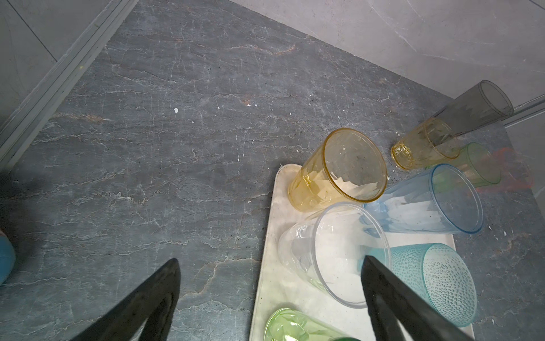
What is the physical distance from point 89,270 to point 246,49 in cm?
44.0

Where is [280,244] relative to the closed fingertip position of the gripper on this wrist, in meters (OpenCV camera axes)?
(0.012, 0.063, 0.190)

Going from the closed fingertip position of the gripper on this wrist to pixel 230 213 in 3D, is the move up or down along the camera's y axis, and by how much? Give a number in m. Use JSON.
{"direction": "down", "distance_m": 0.022}

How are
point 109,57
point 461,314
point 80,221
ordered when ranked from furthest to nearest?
point 109,57
point 80,221
point 461,314

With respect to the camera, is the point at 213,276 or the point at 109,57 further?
the point at 109,57

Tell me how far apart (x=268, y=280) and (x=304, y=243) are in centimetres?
12.5

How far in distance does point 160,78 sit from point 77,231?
0.251m

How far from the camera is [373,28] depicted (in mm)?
496

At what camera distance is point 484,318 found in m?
0.353

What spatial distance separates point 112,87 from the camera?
1.031 feet

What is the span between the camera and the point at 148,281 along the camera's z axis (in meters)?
0.077

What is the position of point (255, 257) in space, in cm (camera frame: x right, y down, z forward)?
(-2.5, 13.0, 28.1)

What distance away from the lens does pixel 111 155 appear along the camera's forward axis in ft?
0.910

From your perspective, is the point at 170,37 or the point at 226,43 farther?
the point at 226,43

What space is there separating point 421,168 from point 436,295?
31.7 centimetres

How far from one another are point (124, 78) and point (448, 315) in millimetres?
543

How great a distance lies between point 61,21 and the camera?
0.339 metres

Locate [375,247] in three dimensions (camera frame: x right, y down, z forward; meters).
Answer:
(0.106, 0.081, 0.197)

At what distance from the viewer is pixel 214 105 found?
0.355 meters

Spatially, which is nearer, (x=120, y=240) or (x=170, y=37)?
(x=120, y=240)

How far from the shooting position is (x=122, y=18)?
36.9 cm

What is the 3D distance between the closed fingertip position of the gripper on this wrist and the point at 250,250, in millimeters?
203

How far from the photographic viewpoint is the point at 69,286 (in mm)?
217

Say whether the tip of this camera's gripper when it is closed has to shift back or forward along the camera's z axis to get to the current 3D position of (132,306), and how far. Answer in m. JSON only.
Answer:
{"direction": "back", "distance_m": 0.030}

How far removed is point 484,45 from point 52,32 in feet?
3.121

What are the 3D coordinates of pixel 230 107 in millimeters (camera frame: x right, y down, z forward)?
(-79, -99, 363)

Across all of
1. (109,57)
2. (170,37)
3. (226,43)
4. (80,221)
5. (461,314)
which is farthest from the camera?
(226,43)
